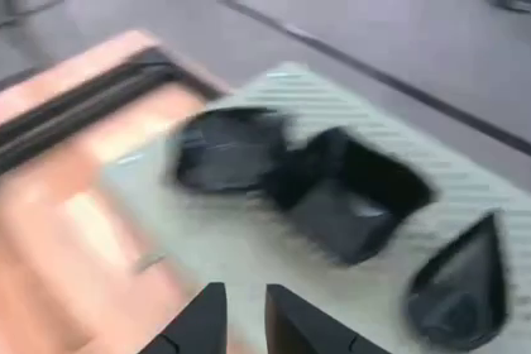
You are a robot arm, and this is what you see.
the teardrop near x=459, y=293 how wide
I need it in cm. 6.2 centimeters
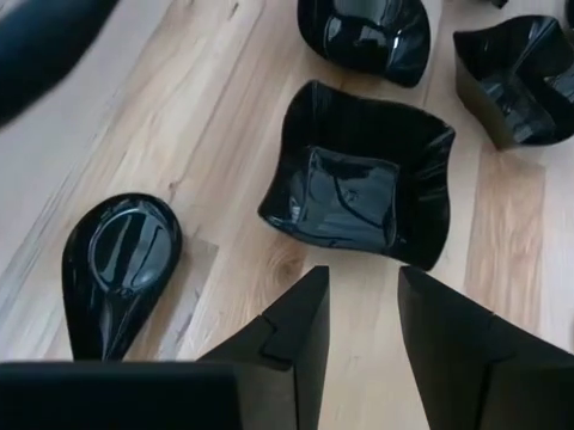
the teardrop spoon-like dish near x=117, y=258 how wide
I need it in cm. 4.7 centimeters
